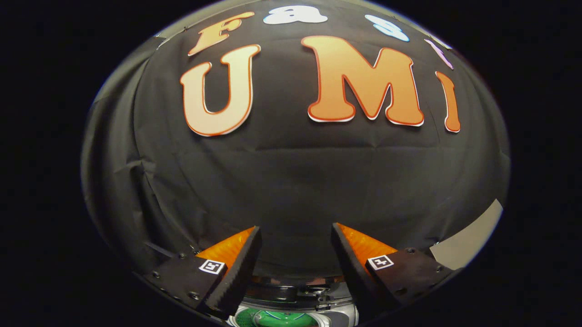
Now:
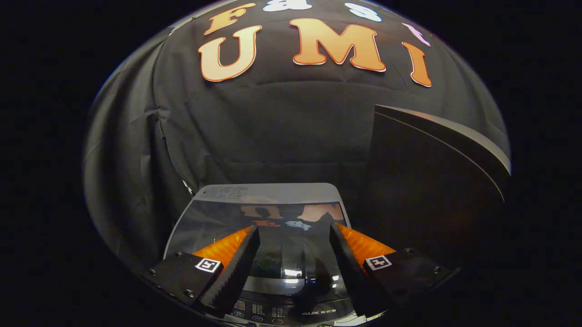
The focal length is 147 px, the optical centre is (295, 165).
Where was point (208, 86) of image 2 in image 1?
[196, 139]
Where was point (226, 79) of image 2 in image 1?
[216, 134]
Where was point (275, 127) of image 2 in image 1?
[283, 205]
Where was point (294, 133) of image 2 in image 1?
[306, 212]
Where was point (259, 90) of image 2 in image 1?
[261, 157]
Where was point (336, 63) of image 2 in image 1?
[368, 118]
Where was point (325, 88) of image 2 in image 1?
[351, 158]
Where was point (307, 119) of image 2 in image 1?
[324, 197]
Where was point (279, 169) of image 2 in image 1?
[287, 242]
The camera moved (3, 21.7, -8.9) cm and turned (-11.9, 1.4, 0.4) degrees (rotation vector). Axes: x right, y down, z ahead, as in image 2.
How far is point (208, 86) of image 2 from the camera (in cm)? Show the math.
Same point in image 1: (196, 139)
Lens distortion: too large to triangulate
Depth by eye ≈ 45.6 cm
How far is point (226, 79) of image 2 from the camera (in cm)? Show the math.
Same point in image 1: (216, 134)
Lens distortion: too large to triangulate
Depth by eye ≈ 43.8 cm
